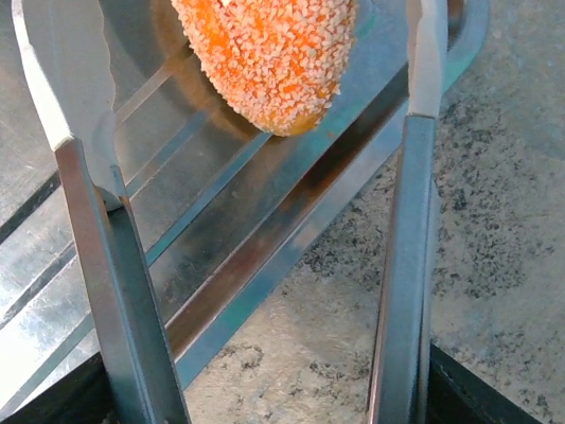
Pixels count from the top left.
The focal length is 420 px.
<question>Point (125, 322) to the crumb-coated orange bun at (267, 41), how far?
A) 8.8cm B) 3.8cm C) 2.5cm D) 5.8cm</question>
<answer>A</answer>
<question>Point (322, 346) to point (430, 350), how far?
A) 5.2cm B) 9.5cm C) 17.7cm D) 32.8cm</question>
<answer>B</answer>
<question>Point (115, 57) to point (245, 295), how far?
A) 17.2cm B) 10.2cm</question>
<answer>B</answer>
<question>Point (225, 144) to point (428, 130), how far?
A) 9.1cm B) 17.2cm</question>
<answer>A</answer>
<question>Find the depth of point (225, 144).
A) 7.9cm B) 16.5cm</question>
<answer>B</answer>
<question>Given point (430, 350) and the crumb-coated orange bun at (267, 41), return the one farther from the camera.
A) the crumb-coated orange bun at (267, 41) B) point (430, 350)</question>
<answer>A</answer>
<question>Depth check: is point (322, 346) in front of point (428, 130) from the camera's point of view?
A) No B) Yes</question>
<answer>A</answer>
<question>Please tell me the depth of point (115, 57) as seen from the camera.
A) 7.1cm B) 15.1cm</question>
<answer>B</answer>
